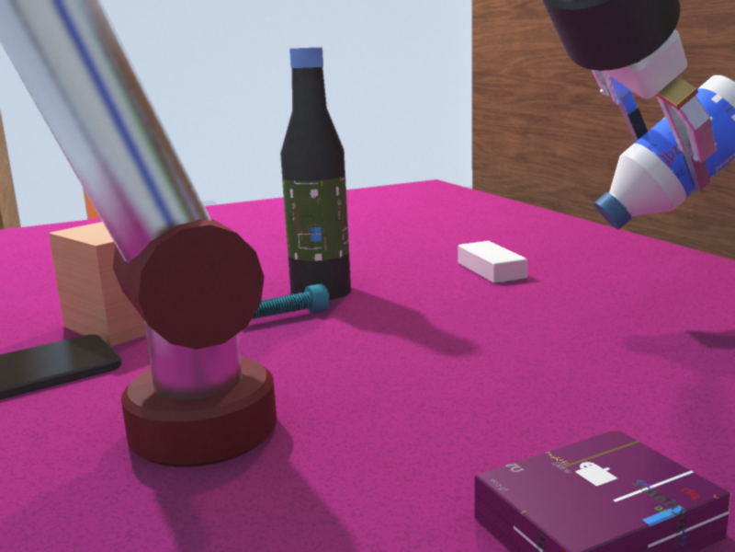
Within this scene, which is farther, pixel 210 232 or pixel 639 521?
pixel 210 232

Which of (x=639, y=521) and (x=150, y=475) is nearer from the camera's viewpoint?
(x=639, y=521)

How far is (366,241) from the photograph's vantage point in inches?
36.97

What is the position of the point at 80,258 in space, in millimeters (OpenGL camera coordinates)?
(-238, 14, -625)

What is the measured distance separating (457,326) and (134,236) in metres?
0.313

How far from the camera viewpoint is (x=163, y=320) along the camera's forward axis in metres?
0.407

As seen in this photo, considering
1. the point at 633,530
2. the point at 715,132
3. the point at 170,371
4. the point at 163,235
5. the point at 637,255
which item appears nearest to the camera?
the point at 633,530

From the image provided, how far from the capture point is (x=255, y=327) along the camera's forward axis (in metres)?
0.657

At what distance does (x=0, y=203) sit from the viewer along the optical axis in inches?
51.20

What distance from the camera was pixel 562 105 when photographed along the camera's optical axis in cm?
113.8

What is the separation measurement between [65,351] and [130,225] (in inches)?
9.37

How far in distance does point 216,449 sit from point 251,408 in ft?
0.098

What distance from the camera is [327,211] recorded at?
697 mm

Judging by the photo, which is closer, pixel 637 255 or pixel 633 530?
pixel 633 530

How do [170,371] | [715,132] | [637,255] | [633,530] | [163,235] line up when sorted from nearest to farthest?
[633,530], [163,235], [170,371], [715,132], [637,255]

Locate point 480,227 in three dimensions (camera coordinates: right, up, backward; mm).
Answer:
(148, 63, -985)

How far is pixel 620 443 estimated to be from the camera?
390 millimetres

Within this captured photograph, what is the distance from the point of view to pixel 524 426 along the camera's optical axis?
46.5 centimetres

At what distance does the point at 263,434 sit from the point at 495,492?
15.8 cm

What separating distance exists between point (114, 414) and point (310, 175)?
0.283 meters

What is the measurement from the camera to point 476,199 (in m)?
1.173

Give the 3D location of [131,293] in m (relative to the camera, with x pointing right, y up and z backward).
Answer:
(-0.130, -0.010, -0.417)

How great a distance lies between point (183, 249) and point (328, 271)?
31.5cm
